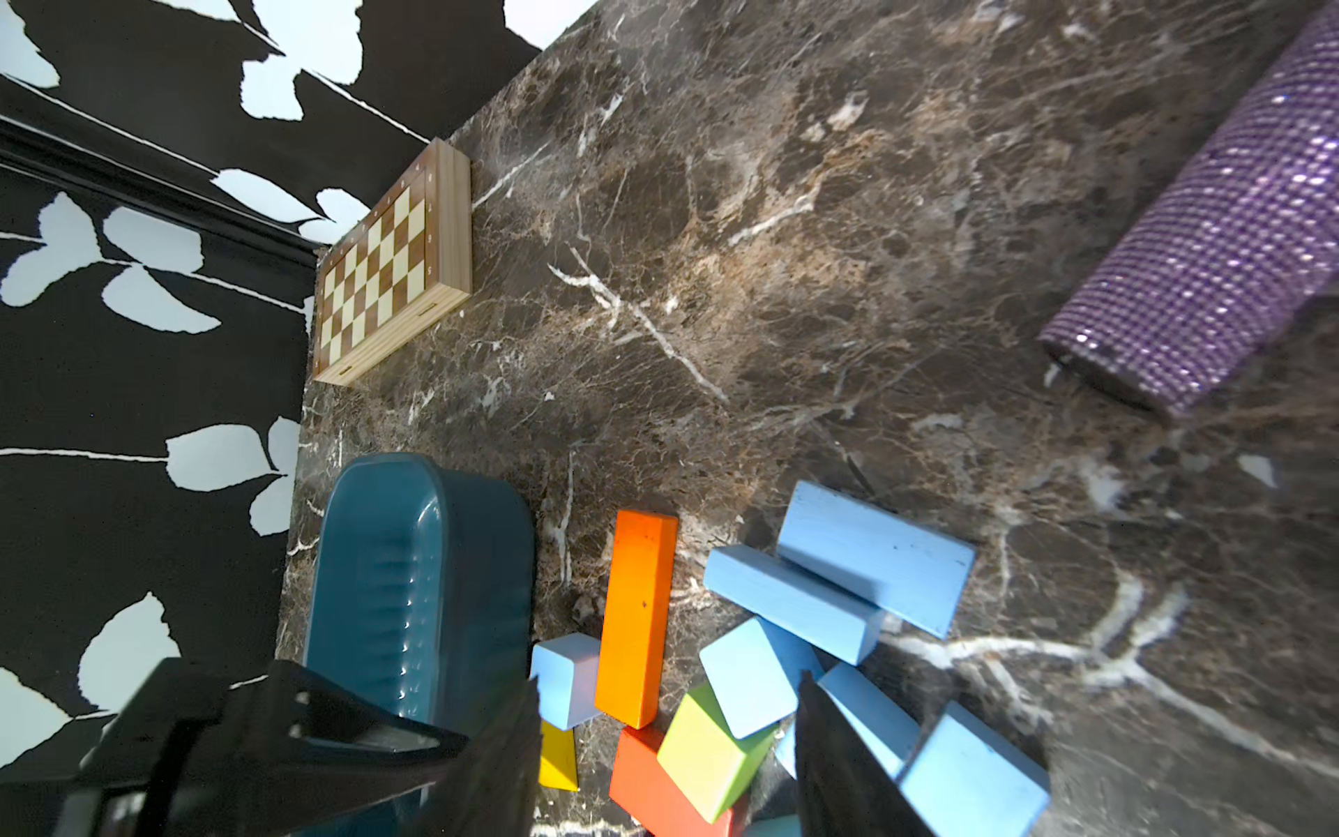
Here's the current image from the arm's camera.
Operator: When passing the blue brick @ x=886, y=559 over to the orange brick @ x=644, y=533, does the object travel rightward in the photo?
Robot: No
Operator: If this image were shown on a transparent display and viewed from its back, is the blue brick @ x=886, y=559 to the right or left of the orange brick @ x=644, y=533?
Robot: Left
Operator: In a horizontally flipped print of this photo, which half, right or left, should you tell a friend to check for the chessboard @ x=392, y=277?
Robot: Right
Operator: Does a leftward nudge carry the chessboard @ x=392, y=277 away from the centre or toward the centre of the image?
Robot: Away from the centre
